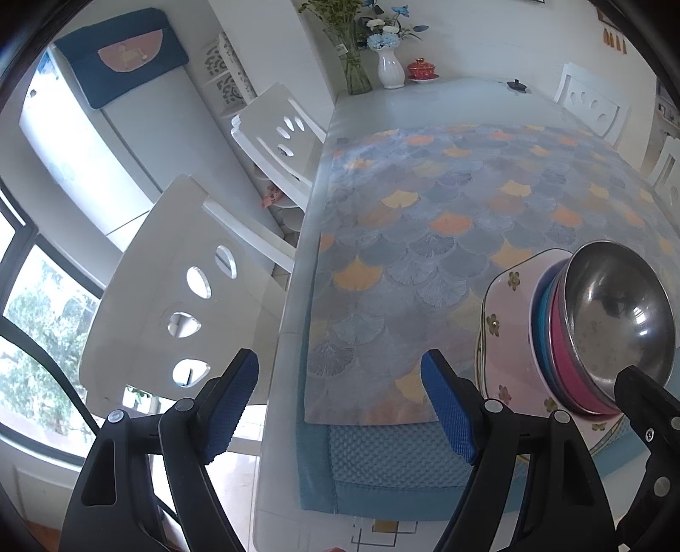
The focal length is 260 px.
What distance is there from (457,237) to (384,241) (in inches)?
3.73

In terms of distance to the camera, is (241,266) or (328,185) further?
(328,185)

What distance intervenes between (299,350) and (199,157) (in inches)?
37.99

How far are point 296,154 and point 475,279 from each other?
1.700 feet

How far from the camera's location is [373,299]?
290 mm

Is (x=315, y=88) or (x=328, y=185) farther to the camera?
(x=315, y=88)

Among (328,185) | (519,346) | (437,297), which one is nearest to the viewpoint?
(519,346)

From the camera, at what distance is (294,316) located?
31.4 centimetres

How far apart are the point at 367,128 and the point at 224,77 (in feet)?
2.358

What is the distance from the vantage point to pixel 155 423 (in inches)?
2.44

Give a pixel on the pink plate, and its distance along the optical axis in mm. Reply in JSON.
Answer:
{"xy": [506, 323], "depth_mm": 197}

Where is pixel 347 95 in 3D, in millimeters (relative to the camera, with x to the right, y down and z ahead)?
(38, -684, 769)

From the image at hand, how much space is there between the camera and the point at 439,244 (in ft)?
0.997

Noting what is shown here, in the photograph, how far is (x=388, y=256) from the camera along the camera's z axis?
31.6 centimetres

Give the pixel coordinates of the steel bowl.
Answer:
(616, 314)

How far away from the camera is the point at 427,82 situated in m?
0.692

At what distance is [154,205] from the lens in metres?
0.269

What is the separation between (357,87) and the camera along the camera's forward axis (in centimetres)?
74.3

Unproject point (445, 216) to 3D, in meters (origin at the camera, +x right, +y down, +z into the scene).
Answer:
(0.146, -0.091, 0.325)
